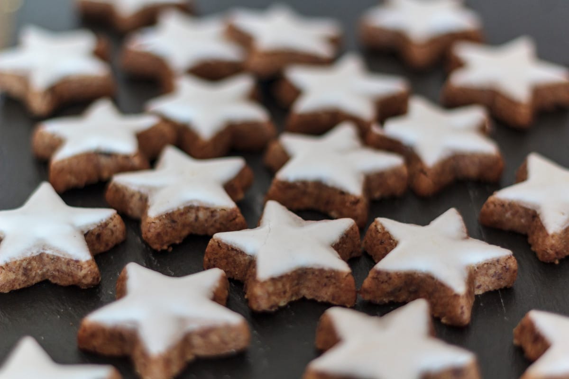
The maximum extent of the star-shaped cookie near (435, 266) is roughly 4.8 cm.
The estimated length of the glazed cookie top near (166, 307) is 4.5 cm.
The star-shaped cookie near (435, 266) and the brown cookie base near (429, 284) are 0.6 cm apart.
